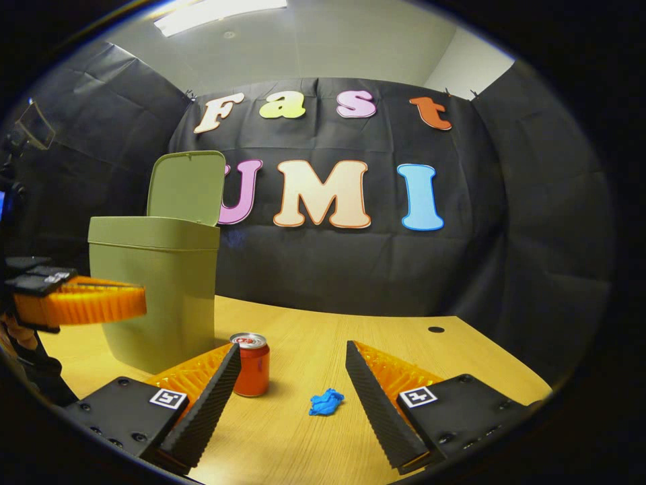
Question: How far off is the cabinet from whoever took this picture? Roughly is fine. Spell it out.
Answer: Not found

Question: Quick one: the blue crumpled paper or the point at x=324, y=94, which is farther out from the camera?
Answer: The point at x=324, y=94

Question: Locate the green bin with one point.
Answer: x=160, y=289

